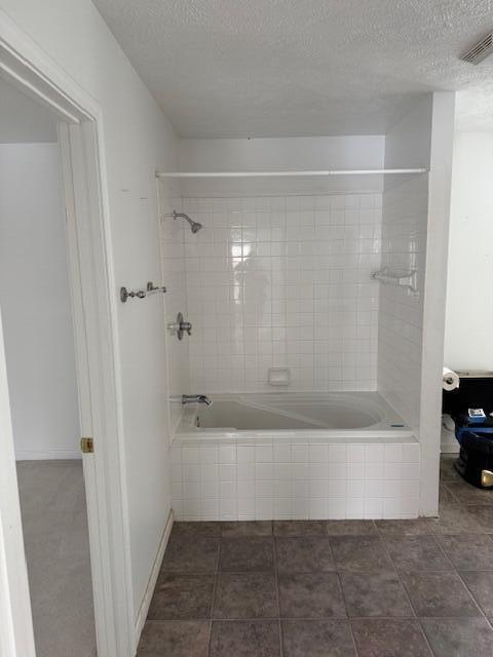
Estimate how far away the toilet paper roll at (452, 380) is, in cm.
290.6
